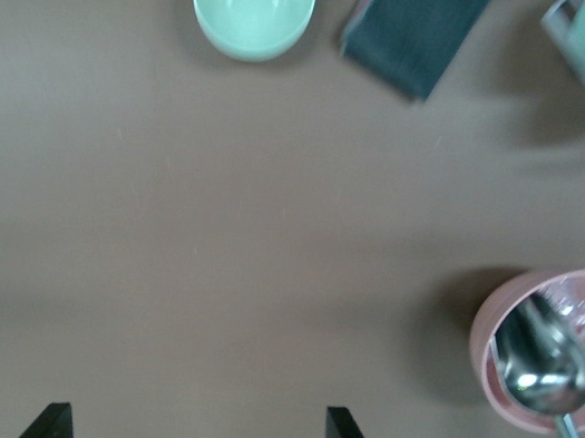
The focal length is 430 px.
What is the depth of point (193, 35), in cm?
47.5
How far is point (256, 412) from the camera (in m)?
0.602
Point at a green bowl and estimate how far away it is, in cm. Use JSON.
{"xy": [249, 23], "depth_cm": 46.2}
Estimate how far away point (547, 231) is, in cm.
52.8
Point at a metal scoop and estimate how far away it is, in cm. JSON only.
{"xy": [538, 352], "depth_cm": 49.9}
